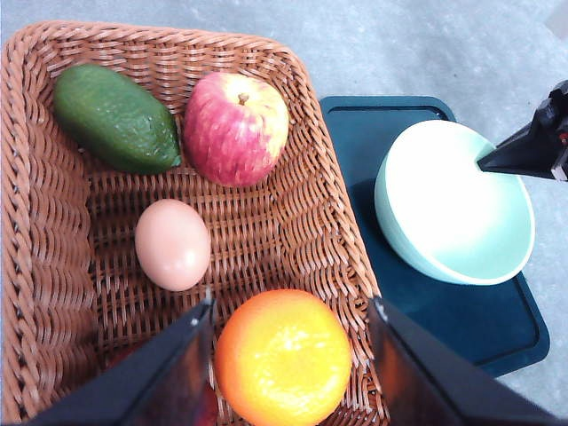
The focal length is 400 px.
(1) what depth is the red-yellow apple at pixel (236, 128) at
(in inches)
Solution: Close to 9.9 in.
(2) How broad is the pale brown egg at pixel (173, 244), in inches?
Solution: About 1.7 in.
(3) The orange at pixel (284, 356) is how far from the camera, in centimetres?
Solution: I'd estimate 21.3 cm.
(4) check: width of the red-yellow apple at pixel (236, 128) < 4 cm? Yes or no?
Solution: no
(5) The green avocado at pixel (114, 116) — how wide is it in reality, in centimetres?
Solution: It's about 5.3 cm across.
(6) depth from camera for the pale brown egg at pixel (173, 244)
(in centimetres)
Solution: 23.9 cm.
